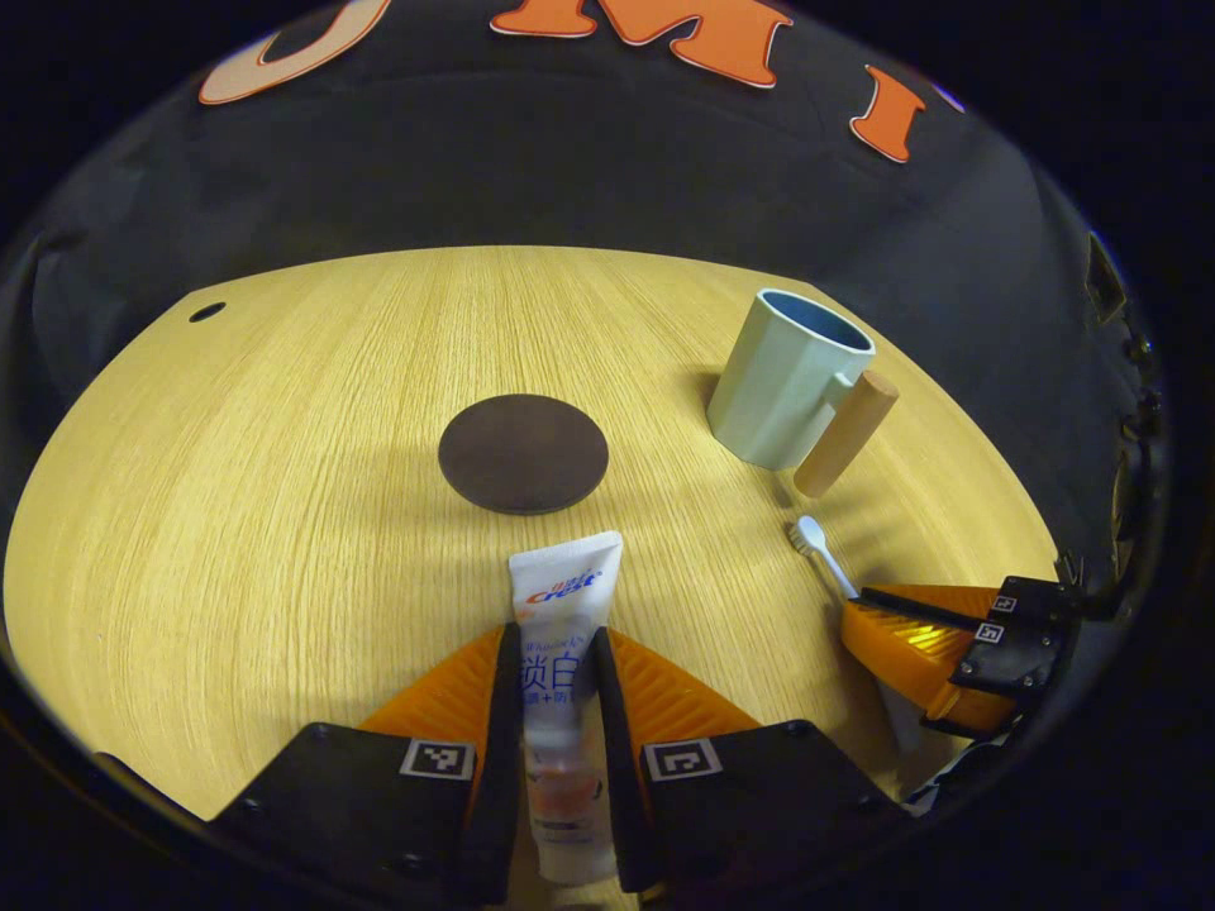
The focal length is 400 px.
1. Please work out how wide the dark round coaster is. In cm, please.
Around 10.5 cm, I'd say.
2. The white toothpaste tube vs the white toothbrush near (810, 533), which is nearer the lens?
The white toothpaste tube is the nearer one.
3. What's the z-distance of the dark round coaster from the camera in cm?
Approximately 25.1 cm.
4. How far is the dark round coaster near (523, 451) away from the white toothpaste tube near (562, 577) in cm?
Approximately 11.5 cm.
